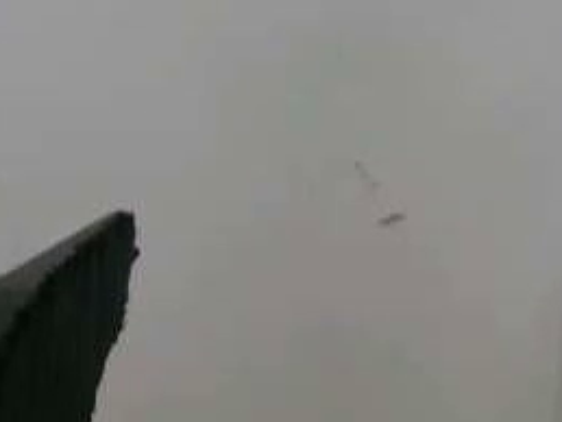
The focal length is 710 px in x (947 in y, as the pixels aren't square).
Taking depth into account, the spot at (362, 236) and the spot at (142, 122) are 10.7 centimetres apart.
From where the picture was taken, the spot at (240, 377) is about 33.2 centimetres away.
The distance separating the spot at (218, 199) and the spot at (414, 412) is roughly 12.2 centimetres.
The depth of the spot at (362, 236) is 32.8 centimetres.
